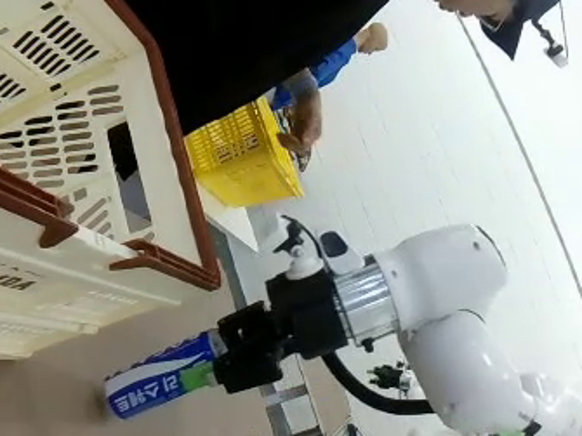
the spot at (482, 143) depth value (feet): 15.9
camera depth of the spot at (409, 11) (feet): 17.2
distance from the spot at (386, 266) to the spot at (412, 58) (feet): 16.0
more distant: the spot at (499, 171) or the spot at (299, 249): spot at (499, 171)
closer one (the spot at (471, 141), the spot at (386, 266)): spot at (386, 266)
